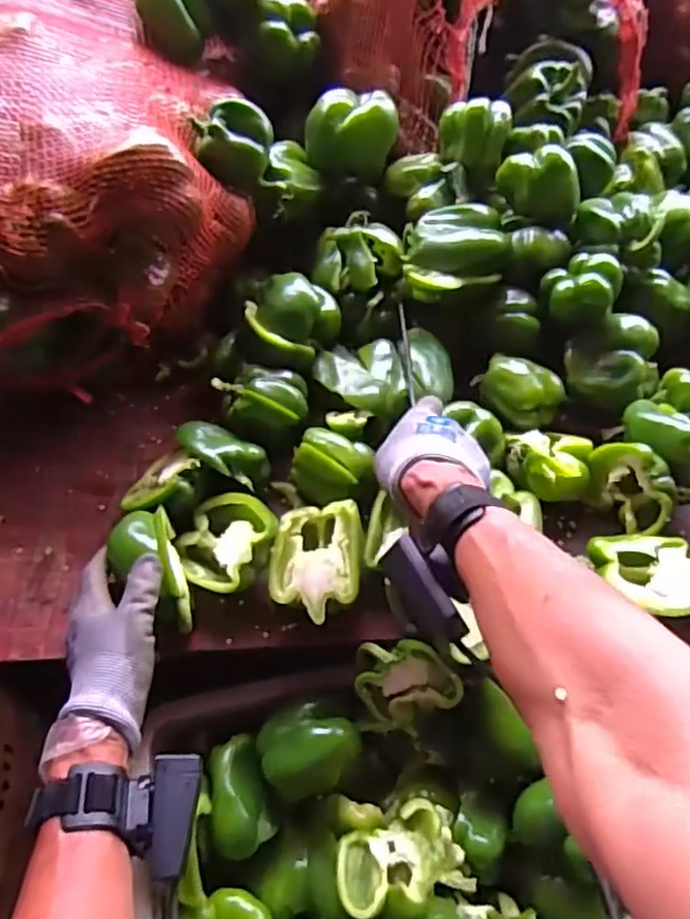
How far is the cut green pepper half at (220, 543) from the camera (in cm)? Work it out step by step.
Edge pixels: (255, 497), (196, 587)
Real size ≈ 8.9 cm
Size in pixels = √((255 - 196)² + (587 - 497)²) = 108 px
Focal length ≈ 650 px
Depth = focal length × real size / size in pixels = 650 × 8.9 / 108 = 53.6 cm
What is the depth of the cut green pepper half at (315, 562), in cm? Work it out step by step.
Edge pixels: (315, 506), (315, 624)
Real size ≈ 9.7 cm
Size in pixels = 624 - 506 = 118 px
Depth = focal length × real size / size in pixels = 650 × 9.7 / 118 = 53.4 cm
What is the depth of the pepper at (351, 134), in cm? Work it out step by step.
Edge pixels: (303, 134), (399, 133)
Real size ≈ 10.0 cm
Size in pixels = √((399 - 303)² + (134 - 133)²) = 96 px
Depth = focal length × real size / size in pixels = 650 × 10.0 / 96 = 67.7 cm
